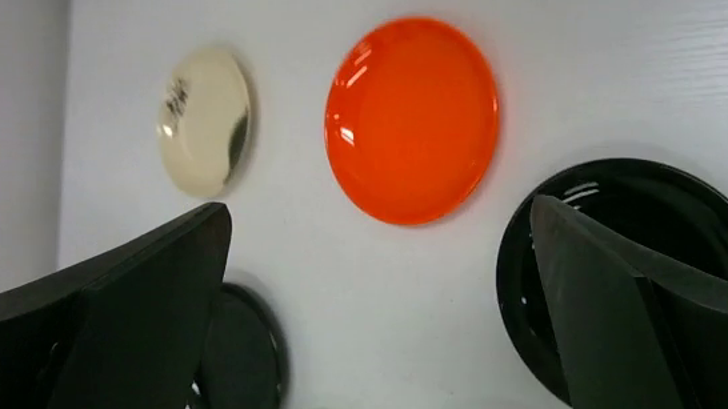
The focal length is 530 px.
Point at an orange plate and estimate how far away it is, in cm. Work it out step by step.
Position in the image: (412, 115)
Endpoints: (412, 17), (412, 224)
Span in the image = 224 - 17 = 207 px
Physical span ≈ 15.0 cm
Distance from the camera = focal length · physical span / span in the image = 530 · 15.0 / 207 = 38.4 cm
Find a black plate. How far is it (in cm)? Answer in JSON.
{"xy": [658, 205], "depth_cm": 28.4}
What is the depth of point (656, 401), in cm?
7.8
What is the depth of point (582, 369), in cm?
11.0
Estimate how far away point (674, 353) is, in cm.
7.3
